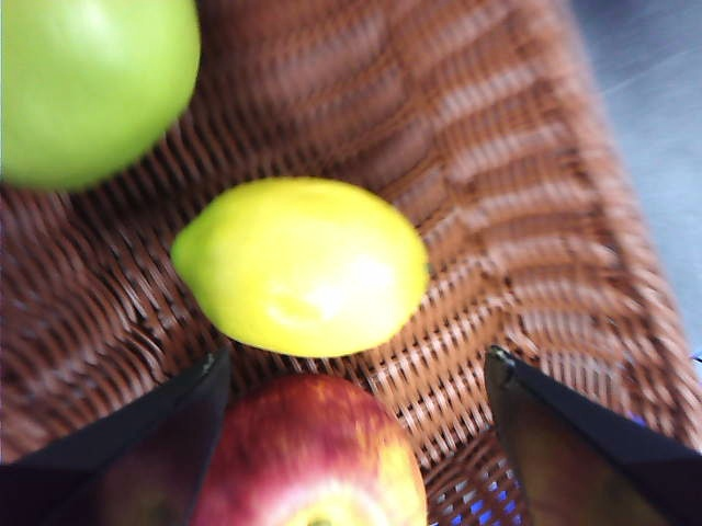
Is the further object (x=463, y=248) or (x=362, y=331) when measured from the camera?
(x=463, y=248)

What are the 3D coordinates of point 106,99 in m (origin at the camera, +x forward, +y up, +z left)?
(0.123, 0.041, 0.062)

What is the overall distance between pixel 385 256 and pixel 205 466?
0.07 m

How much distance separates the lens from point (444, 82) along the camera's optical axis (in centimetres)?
18.9

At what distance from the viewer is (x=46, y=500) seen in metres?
0.06

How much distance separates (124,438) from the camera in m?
0.09

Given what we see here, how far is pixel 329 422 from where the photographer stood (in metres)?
0.15

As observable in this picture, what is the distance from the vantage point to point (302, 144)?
19.4 cm

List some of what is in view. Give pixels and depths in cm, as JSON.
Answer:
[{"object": "red-yellow apple", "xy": [313, 454], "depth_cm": 13.9}, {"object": "green apple", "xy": [94, 82], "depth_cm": 11.9}, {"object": "yellow lemon", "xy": [302, 267], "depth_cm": 14.1}, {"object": "wicker basket", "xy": [493, 164], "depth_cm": 19.1}]

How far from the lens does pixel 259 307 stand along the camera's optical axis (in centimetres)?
14.0

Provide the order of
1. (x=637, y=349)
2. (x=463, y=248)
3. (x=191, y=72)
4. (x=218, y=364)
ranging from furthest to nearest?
(x=463, y=248) > (x=637, y=349) > (x=191, y=72) > (x=218, y=364)

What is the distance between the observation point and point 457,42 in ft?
0.58

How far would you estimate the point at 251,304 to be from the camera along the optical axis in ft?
0.46

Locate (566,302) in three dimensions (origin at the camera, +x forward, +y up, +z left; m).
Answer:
(0.198, -0.016, -0.082)

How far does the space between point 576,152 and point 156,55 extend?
131mm

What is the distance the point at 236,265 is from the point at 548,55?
118 mm

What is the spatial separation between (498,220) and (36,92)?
0.16m

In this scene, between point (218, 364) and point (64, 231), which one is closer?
point (218, 364)
